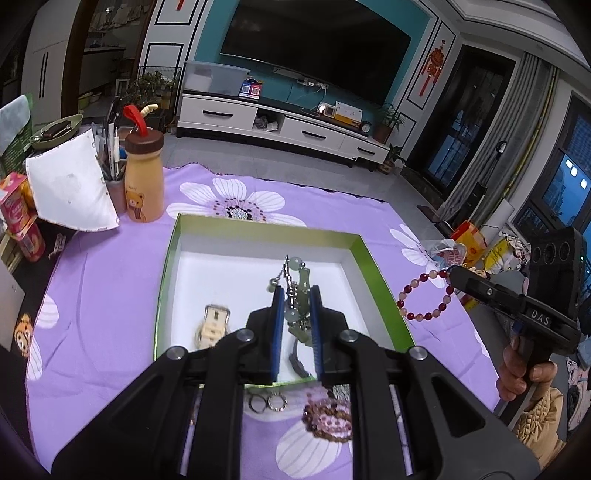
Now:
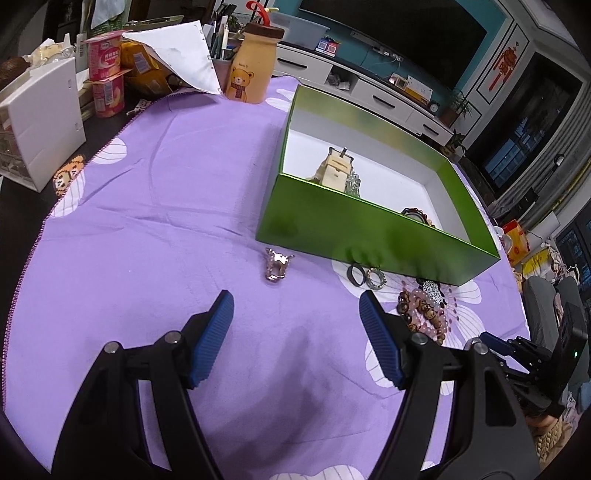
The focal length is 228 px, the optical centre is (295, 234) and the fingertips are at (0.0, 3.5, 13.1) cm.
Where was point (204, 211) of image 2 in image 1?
[127, 373]
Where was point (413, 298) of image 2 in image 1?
[318, 409]
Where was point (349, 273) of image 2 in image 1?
[249, 405]
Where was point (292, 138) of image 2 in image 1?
[187, 264]
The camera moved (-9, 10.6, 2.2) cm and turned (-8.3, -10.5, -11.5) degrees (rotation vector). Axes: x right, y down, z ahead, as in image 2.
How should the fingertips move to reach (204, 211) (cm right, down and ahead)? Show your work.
In image 1: (127, 373)
Lens distortion: too large to triangulate
Depth by eye ≈ 18.3 cm
Right of the camera ≈ -7.8 cm
Down from the camera ≈ -2.0 cm
From the fingertips = (right, down, depth) − fingertips = (-7.8, -2.0, 18.3) − (0.0, 3.5, 13.1) = (-7.8, -5.5, 5.2) cm
Would the fingertips close on that exact spot? no
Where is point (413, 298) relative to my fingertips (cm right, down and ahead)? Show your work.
In image 1: (318, 409)
Lens distortion: too large to triangulate
Depth by eye ≈ 19.4 cm
Right of the camera ≈ 11.5 cm
Down from the camera ≈ 6.3 cm
From the fingertips = (right, down, depth) − fingertips = (11.5, 6.3, 19.4) − (0.0, 3.5, 13.1) = (11.5, 2.8, 6.3) cm
Would the fingertips close on that exact spot? no
